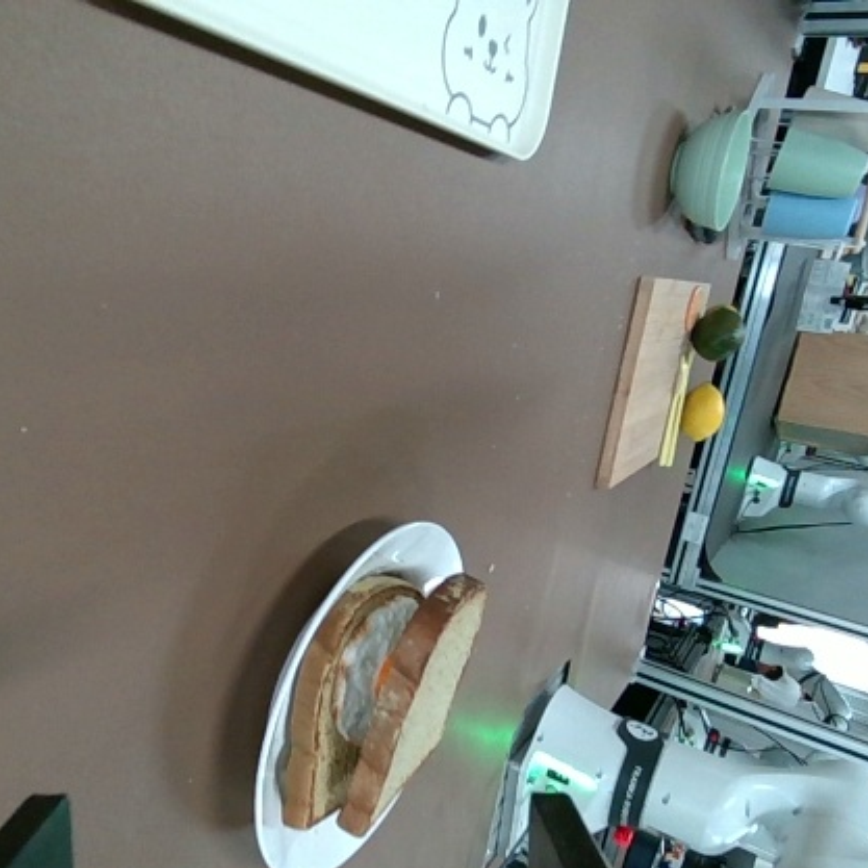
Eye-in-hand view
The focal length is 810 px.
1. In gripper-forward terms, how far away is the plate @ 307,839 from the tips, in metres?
0.294
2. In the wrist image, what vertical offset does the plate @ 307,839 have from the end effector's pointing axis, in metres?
down: 0.158
